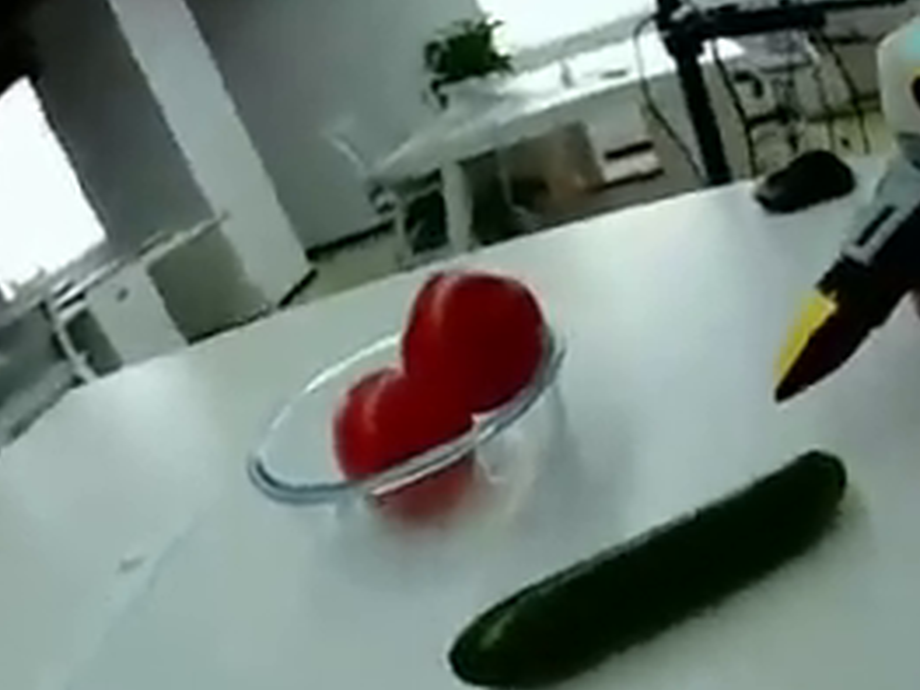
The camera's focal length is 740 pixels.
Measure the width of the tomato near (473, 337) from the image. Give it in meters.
0.063 m.
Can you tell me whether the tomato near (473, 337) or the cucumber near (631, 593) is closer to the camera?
The cucumber.
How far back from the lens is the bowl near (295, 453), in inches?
15.1 in.
